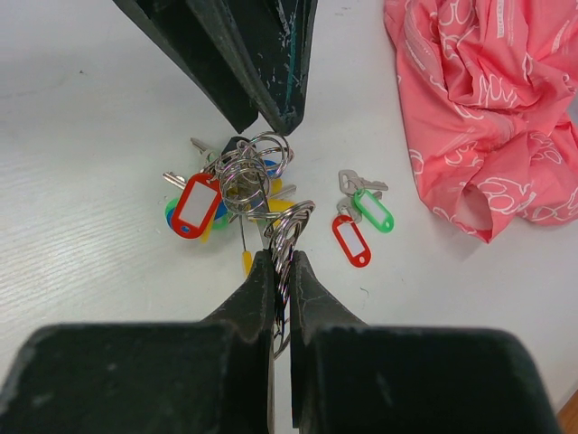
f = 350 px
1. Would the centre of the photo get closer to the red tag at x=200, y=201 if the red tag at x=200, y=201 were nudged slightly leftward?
No.
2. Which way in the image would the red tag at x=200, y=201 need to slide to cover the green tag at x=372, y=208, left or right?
Right.
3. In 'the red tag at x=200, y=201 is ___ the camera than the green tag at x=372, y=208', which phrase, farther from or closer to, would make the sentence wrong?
Farther from.
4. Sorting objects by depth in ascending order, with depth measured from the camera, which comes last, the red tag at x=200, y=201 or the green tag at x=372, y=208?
The green tag.
